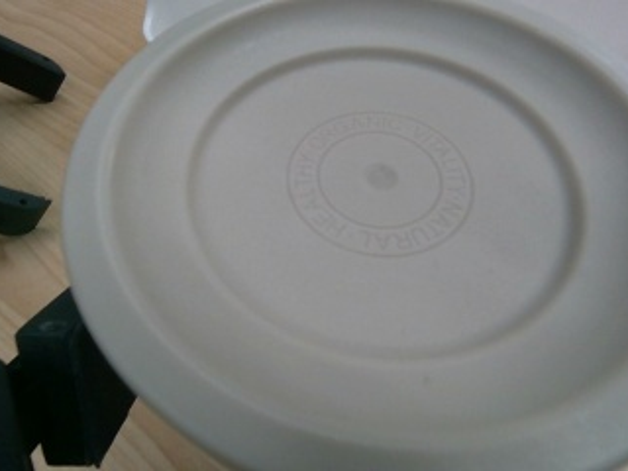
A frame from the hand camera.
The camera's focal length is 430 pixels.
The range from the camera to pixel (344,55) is 9.6 cm.
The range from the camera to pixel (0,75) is 22.9 cm.
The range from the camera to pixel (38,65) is 23.0 cm.
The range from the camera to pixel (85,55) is 27.2 cm.
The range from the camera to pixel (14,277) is 18.4 cm.
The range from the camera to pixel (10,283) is 18.2 cm.
